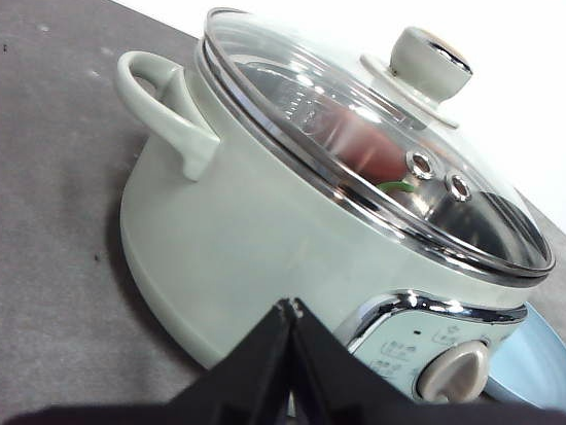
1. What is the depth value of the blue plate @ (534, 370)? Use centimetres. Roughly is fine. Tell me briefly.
Roughly 44 centimetres.
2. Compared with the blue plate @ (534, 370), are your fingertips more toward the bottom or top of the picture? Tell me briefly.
The fingertips are nearer the top of the picture than the blue plate @ (534, 370).
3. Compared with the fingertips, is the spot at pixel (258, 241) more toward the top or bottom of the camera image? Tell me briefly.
The spot at pixel (258, 241) is nearer the top of the camera image than the fingertips.
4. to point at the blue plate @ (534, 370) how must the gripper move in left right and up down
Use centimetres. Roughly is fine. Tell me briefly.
I'd say 23 centimetres to the right and 22 centimetres down.
